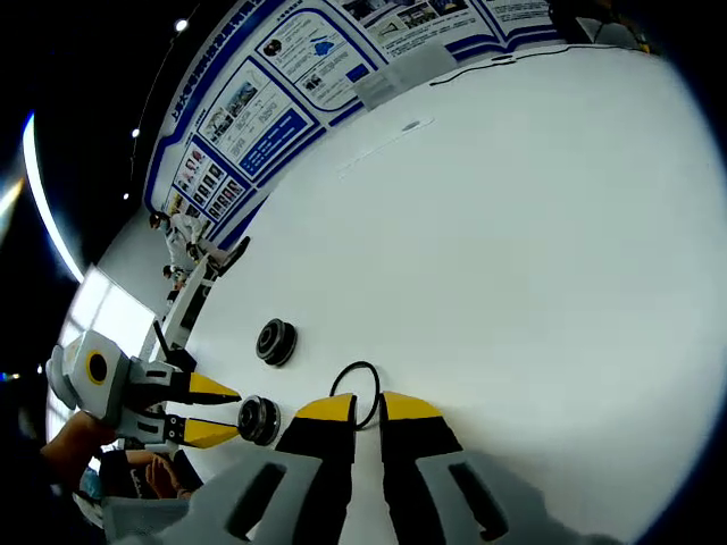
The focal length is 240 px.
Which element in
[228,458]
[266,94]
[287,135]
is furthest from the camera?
[287,135]

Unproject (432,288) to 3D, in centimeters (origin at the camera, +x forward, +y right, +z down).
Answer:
(14.9, 4.1, 0.5)

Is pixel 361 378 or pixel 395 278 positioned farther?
pixel 395 278

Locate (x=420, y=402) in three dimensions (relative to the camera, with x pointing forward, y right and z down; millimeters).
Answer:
(94, 23, 54)

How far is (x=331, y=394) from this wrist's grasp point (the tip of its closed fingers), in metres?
0.037

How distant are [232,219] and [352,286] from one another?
3.471 m

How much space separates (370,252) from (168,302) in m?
3.307

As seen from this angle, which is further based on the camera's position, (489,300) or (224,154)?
(224,154)

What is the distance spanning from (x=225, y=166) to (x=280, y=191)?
2.240 meters

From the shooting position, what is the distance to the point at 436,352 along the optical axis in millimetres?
122

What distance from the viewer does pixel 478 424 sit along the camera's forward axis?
0.086 meters

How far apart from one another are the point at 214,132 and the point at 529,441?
304.1 cm

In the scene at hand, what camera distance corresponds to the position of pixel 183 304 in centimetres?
154.8

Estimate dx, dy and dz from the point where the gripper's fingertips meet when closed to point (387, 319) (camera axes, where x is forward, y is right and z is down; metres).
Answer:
(0.031, 0.009, -0.036)

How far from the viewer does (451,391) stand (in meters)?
0.104

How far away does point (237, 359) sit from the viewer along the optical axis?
0.859ft

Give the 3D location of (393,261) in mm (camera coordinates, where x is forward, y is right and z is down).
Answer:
(187, 20, -15)

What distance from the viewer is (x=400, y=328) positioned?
14.6 cm

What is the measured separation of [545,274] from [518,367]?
2.07 inches

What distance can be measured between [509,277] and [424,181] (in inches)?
6.07

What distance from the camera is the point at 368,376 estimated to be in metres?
0.139

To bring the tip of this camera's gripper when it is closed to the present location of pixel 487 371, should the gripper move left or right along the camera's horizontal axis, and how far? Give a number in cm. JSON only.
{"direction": "right", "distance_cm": 5.3}

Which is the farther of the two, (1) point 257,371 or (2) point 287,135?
(2) point 287,135

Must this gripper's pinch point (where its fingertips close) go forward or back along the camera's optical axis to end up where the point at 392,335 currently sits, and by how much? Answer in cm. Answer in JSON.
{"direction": "forward", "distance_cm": 2.1}

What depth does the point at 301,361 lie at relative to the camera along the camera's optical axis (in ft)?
0.607

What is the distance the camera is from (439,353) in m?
0.120

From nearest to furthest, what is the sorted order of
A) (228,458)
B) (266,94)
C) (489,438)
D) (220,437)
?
(489,438) < (220,437) < (228,458) < (266,94)
